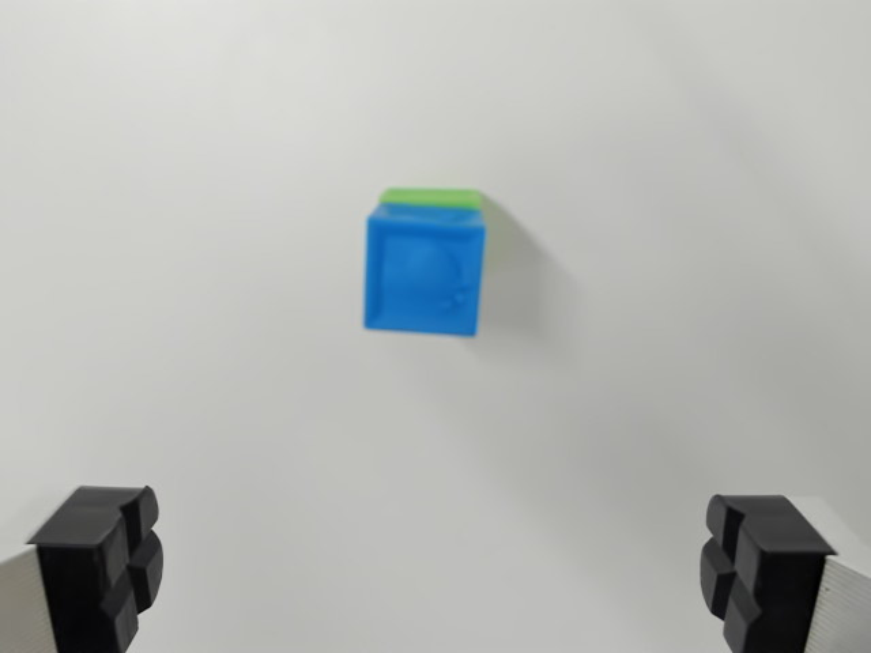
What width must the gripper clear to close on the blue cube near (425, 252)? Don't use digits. Five centimetres
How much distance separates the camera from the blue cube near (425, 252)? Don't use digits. Thirty-two centimetres
